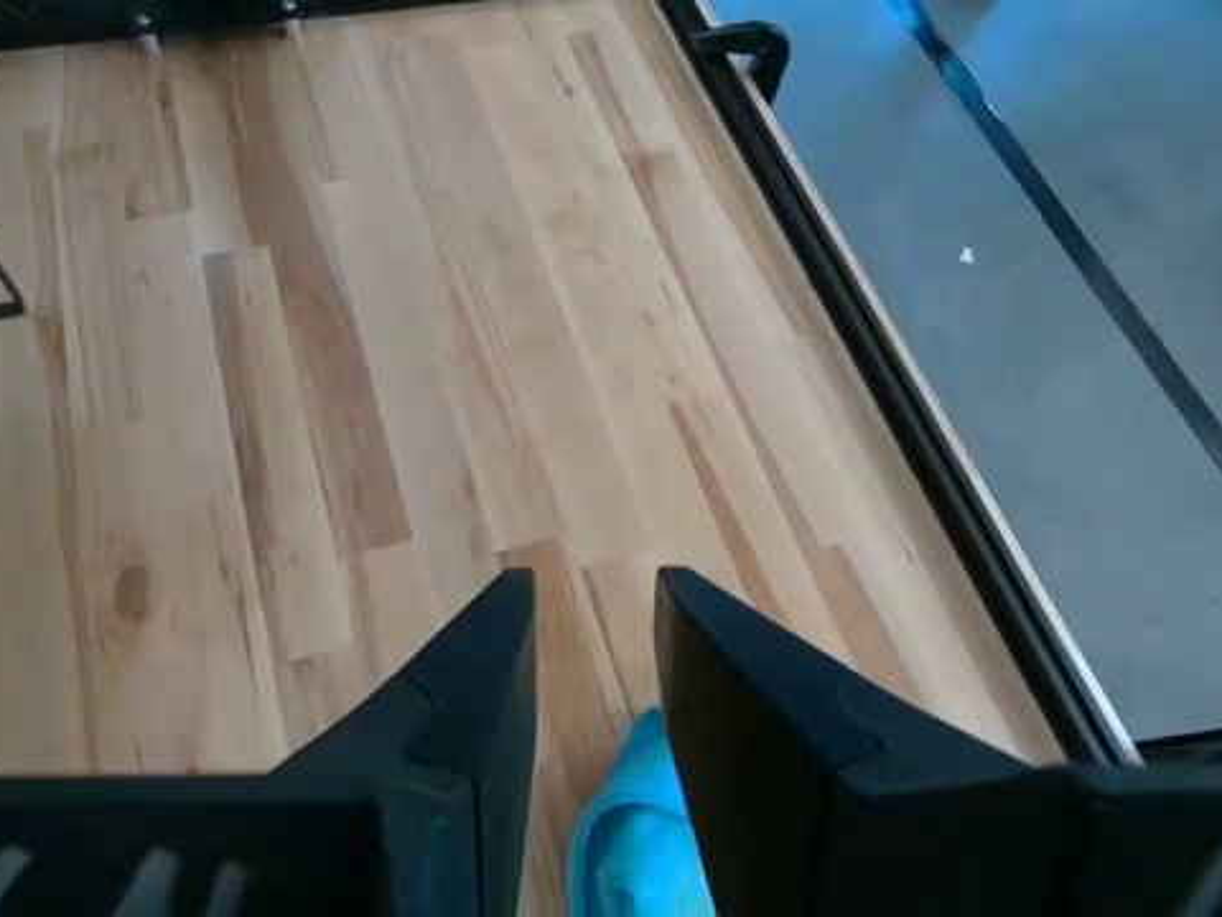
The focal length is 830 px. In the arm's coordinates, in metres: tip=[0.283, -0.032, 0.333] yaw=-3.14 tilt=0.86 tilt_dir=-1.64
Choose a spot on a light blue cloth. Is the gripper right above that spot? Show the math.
Light blue cloth: at (632, 849)
Where the gripper would land: (488, 827)
Error right in the image ≈ 0.064 m
Error up in the image ≈ -0.012 m
Image right, in the arm's axes = (cos(yaw), sin(yaw)) = (cos(-3.14), sin(-3.14)) = (-1.000, -0.002)
Image up, in the arm's axes = (-sin(yaw), cos(yaw)) = (0.002, -1.000)
Move = error right × image right + error up × image up = 0.064 × (-1.000, -0.002) + (-0.012) × (0.002, -1.000) = (-0.064, 0.012) m
Goal = tip + move = (0.283, -0.032) + (-0.064, 0.012) = (0.219, -0.020) m
Distance to move = √((-0.064)² + 0.012²) = 0.065 m
Lined up (within 0.02 m)? 0.065 ≥ 0.02, so no
